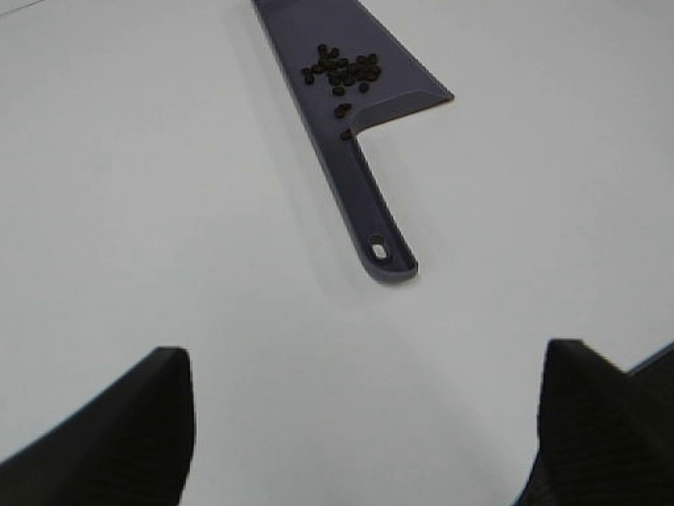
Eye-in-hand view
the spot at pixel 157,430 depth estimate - 10.3 centimetres.
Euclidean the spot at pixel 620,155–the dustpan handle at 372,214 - 17.8 centimetres.
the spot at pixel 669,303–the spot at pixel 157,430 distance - 35.3 centimetres.
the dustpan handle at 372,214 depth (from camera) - 42.4 centimetres.
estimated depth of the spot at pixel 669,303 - 37.8 centimetres.
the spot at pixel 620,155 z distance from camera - 44.1 centimetres.
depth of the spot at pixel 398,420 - 36.0 centimetres.
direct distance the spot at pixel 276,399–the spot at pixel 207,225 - 13.6 centimetres.
